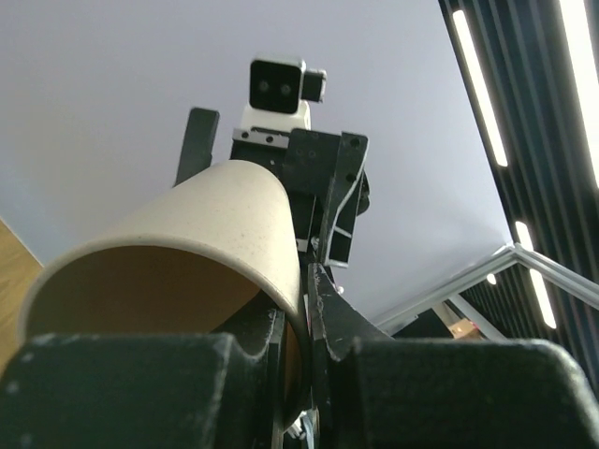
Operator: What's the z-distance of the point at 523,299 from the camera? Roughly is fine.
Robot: Around 362 centimetres.
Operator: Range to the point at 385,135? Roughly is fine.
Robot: Approximately 78 centimetres.
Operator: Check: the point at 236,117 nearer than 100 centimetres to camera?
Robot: yes
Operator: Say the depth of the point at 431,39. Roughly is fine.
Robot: About 73 centimetres.
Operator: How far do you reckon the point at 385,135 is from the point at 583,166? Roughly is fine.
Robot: roughly 197 centimetres
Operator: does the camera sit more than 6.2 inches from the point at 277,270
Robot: no
